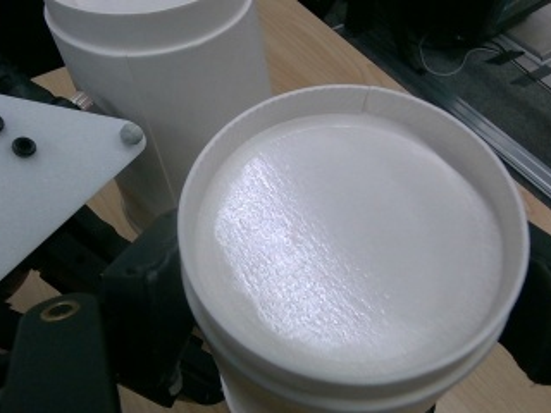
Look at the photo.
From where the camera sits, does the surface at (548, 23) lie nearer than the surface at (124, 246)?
no
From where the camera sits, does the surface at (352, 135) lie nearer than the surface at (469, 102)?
yes
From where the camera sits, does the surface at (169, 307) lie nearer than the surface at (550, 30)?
yes
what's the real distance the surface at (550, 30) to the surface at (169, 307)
196 centimetres
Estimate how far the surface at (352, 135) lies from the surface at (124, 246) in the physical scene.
10 centimetres
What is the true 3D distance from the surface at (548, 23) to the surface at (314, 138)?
196 centimetres
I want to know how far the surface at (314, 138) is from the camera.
8 centimetres
